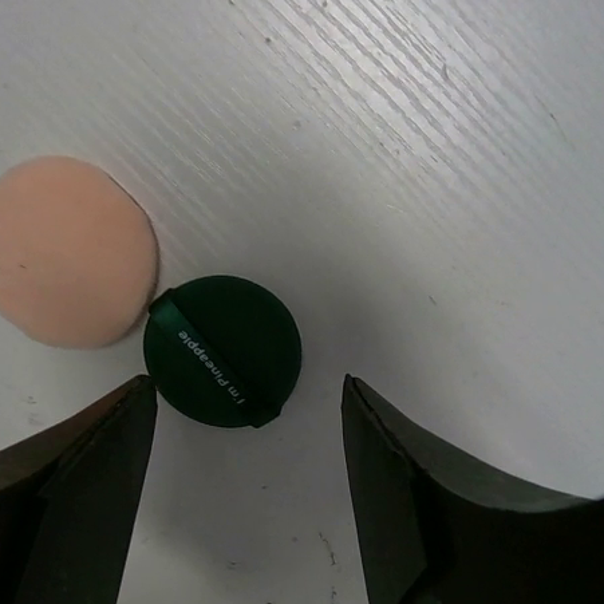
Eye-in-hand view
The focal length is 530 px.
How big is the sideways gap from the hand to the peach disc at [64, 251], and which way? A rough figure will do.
left by 57 millimetres

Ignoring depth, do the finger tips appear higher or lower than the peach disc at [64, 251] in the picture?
lower

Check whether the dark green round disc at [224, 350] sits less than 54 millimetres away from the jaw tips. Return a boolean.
true

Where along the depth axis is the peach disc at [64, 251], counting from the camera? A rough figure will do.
162 millimetres

